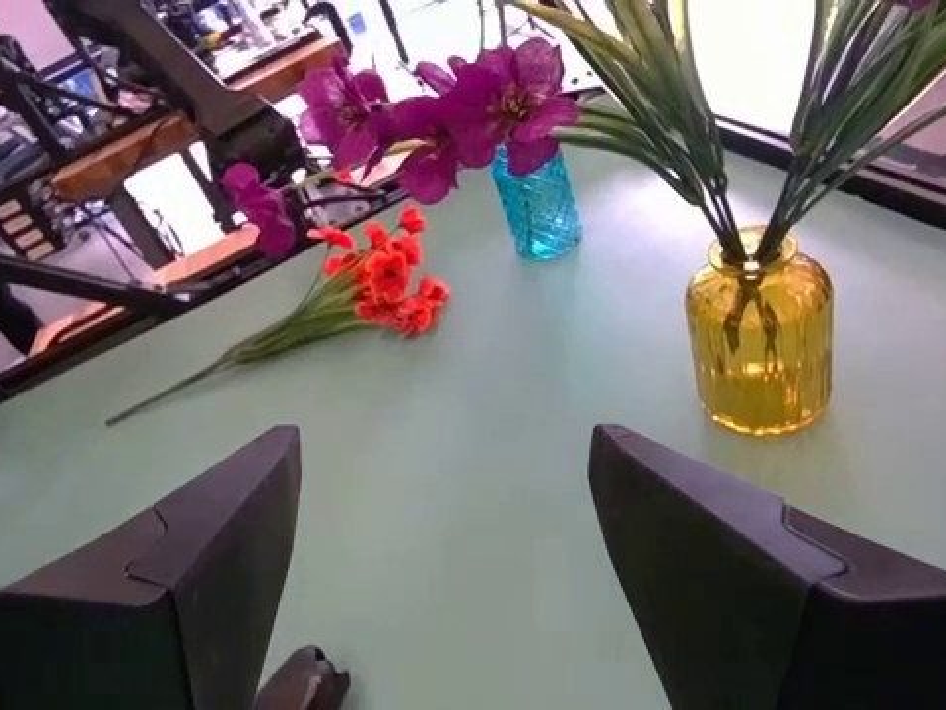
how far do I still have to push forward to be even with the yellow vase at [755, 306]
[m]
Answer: 0.172
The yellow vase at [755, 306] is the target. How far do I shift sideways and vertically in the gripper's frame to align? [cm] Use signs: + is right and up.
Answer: (+14.3, -2.4)
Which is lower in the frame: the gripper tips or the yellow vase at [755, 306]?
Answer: the gripper tips
